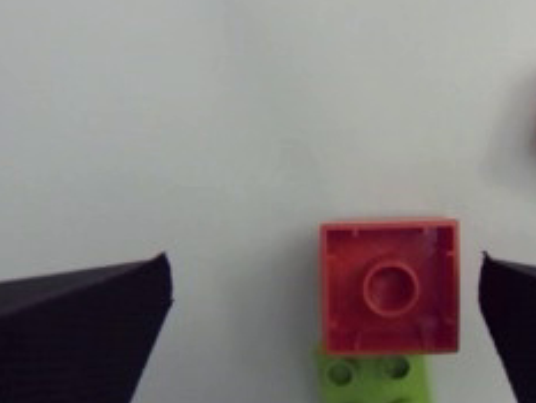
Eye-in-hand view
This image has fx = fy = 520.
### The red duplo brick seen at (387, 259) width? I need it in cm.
3.1

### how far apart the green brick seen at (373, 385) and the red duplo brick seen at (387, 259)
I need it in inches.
1.8

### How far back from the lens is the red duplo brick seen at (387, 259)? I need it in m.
0.117

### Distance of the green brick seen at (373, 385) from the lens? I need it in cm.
13.5

